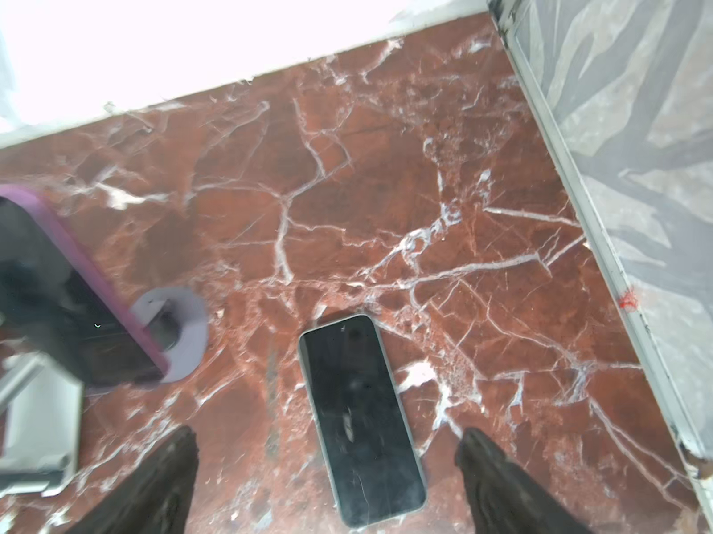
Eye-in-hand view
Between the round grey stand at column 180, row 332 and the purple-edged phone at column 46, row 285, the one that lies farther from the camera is the round grey stand.
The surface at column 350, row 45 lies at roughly 35.0 cm from the camera.
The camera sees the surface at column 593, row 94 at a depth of 32.7 cm.
